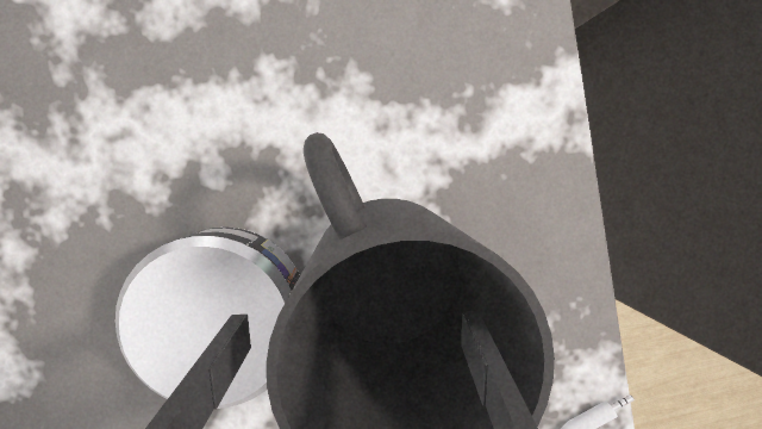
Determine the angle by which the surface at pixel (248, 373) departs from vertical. 90 degrees.
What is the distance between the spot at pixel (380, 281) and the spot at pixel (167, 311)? 104 mm.
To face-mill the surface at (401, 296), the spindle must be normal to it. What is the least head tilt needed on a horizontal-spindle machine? 90 degrees.
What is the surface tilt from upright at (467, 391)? 0 degrees.
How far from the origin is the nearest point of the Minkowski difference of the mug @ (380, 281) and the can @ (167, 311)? 4 mm.
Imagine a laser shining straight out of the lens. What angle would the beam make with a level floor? 82 degrees.
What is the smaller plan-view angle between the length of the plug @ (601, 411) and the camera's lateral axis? 29 degrees.
